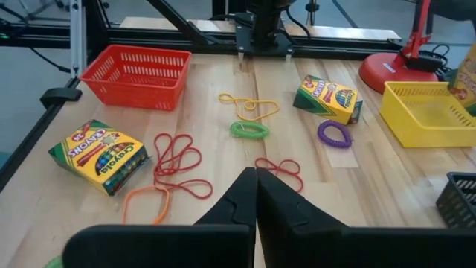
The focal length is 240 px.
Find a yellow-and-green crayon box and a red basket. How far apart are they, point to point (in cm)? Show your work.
Yellow-and-green crayon box: at (329, 100), depth ≈ 41.1 cm
Red basket: at (134, 77), depth ≈ 46.1 cm
Difference across the image ≈ 35.8 cm
Depth difference = 46.1 - 41.1 = 5.0 cm
Total distance = √(difference across the image² + depth difference²) = √(35.8² + 5.0²) = 36.1 cm
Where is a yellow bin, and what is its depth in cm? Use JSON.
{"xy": [428, 120], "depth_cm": 42.4}
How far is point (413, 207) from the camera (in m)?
0.312
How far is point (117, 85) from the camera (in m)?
0.367
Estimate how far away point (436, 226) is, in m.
0.304
